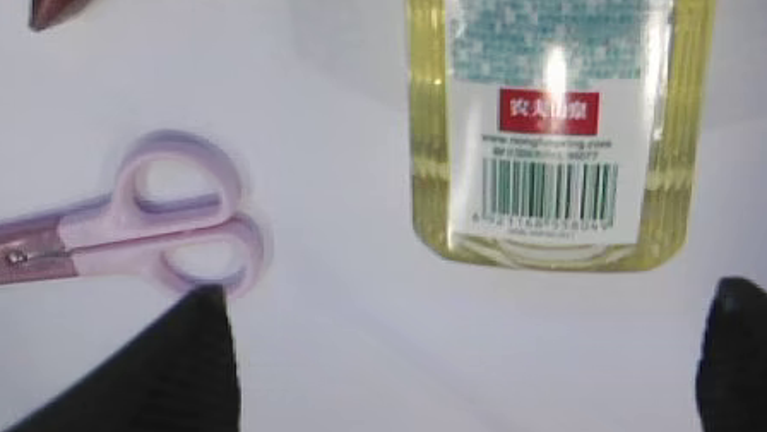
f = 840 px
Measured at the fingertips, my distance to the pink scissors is 6.4 in.
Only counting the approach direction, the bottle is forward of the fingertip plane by 1.6 in.
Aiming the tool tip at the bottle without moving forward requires 0.6 in right and 1.3 in up.
